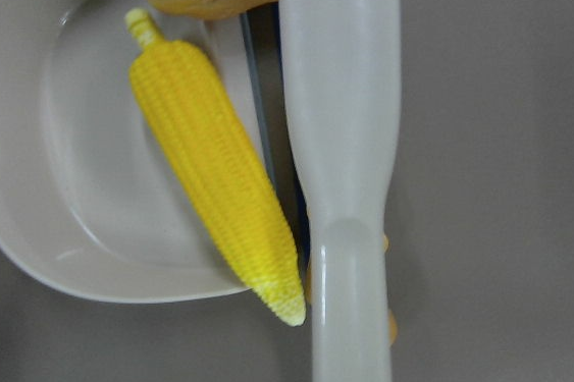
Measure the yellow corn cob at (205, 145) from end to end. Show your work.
Real size ≈ 21.9 cm
Edge pixels: (138, 9), (295, 324)
Size in the image = √((295 − 138)² + (324 − 9)²) = 352 px
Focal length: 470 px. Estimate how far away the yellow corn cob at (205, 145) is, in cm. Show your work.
Distance = focal length × real size ÷ size in the image = 470 × 21.9 ÷ 352 = 29.2 cm
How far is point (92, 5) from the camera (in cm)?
32.0
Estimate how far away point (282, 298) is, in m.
0.276
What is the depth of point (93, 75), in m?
0.324
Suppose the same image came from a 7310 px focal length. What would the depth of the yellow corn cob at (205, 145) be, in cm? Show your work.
Distance = focal length × real size ÷ size in the image = 7310 × 21.9 ÷ 352 = 454.8 cm
